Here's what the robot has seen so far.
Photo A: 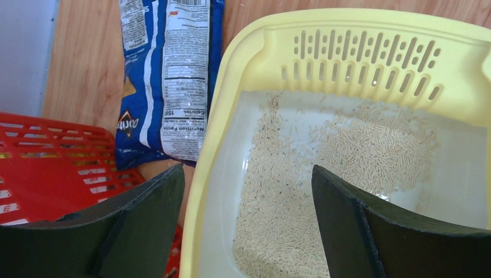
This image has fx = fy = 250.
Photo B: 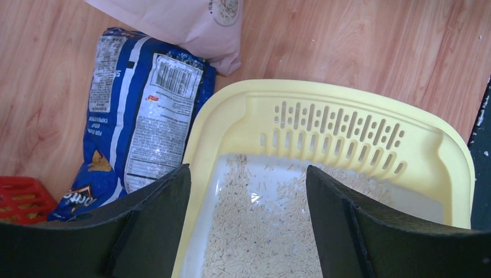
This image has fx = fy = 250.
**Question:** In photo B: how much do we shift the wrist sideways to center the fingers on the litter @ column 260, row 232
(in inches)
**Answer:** Right by 0.6 inches.

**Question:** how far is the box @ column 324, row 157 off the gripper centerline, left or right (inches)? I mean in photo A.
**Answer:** Right by 3.8 inches.

